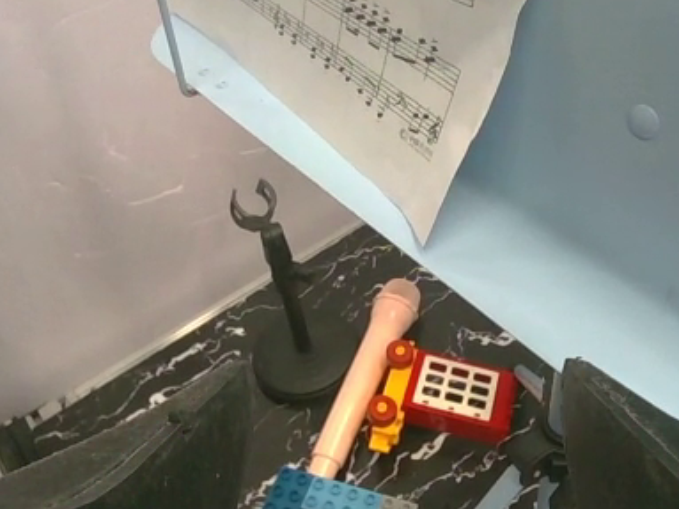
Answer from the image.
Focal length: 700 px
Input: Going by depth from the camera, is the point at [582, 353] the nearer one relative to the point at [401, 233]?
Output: yes
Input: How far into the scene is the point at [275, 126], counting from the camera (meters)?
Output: 0.264 metres from the camera.
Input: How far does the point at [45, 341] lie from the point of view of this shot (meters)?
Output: Depth: 0.766 metres.
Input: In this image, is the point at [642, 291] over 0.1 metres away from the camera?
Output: yes
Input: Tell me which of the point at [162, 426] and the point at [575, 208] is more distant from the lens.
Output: It's the point at [575, 208].
